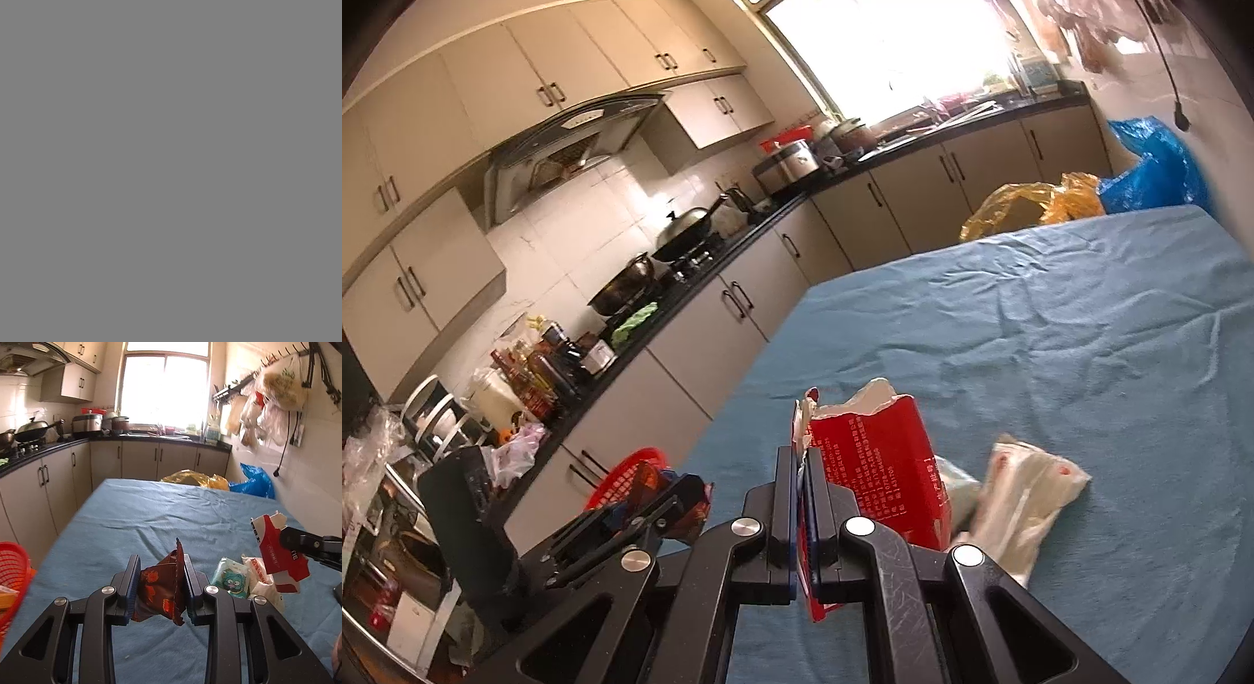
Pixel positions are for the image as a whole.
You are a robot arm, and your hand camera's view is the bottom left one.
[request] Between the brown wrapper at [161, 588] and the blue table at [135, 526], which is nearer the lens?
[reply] The brown wrapper.
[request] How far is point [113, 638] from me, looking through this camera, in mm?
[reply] 129 millimeters.
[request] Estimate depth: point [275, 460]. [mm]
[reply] 768 millimeters.
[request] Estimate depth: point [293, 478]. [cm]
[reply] 62.5 centimeters.
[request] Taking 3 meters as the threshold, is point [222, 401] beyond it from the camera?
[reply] No.
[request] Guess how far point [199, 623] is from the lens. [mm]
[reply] 66 millimeters.
